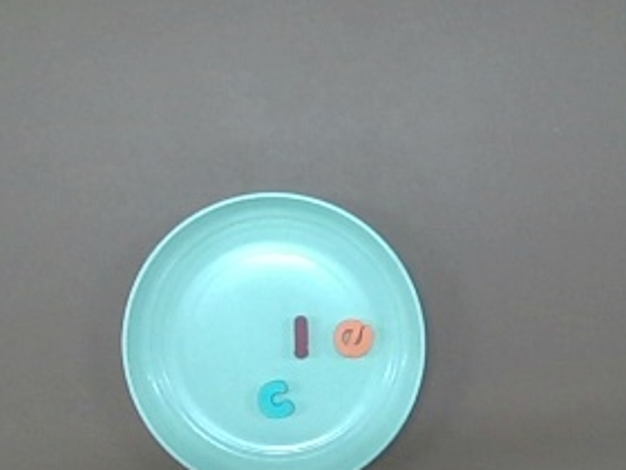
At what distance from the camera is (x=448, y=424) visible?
1.903ft

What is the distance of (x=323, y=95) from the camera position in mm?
587

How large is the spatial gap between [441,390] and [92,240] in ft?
0.84

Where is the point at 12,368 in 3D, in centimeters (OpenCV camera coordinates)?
(-20.5, 9.1, 58.4)

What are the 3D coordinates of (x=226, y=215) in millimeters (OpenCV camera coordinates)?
(-56, -12, 566)

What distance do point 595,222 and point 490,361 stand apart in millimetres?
116

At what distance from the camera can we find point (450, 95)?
23.08 inches

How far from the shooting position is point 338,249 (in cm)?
57.3

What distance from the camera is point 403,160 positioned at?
0.58m

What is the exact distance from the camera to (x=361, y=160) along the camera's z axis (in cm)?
58.6

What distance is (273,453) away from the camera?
0.57 metres

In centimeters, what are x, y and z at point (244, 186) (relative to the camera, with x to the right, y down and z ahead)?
(-4.6, -3.1, 58.6)

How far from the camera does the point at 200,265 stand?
576 mm

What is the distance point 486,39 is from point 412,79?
5.5 cm

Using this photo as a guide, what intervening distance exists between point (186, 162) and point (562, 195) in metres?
0.25

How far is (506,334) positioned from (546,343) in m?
0.03

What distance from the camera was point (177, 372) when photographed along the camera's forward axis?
1.876 ft

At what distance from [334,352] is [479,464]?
4.95 inches
